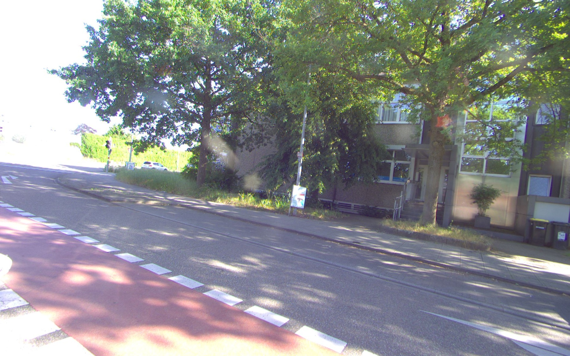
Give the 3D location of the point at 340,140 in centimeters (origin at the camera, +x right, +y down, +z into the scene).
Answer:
(264, -216, 1431)

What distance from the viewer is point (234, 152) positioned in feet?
84.0

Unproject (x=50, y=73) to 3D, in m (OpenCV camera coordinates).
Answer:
(-10.23, -4.71, 12.73)

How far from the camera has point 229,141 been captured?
22.7 m

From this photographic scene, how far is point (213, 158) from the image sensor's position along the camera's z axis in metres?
19.8

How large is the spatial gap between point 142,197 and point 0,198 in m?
4.51

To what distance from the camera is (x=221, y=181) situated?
57.8ft

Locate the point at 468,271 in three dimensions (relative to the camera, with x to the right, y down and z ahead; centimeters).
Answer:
(420, 189, 674)

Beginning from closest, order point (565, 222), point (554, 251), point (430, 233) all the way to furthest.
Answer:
point (430, 233), point (554, 251), point (565, 222)

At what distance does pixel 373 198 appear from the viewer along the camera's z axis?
19.4m

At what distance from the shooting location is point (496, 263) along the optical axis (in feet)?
25.0

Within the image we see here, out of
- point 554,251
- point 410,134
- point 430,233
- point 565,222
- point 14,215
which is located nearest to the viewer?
point 14,215

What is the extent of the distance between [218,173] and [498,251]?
13.9 m

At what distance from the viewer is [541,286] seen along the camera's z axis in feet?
20.1

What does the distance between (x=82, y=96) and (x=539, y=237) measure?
20.8m

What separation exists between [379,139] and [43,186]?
1667cm

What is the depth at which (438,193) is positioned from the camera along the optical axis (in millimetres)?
10449

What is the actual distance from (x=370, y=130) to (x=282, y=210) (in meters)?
5.99

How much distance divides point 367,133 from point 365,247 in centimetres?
776

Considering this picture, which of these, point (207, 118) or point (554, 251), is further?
point (207, 118)

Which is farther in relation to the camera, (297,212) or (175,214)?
(297,212)

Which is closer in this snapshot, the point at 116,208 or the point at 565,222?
the point at 116,208

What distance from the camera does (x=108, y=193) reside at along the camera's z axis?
12.6m
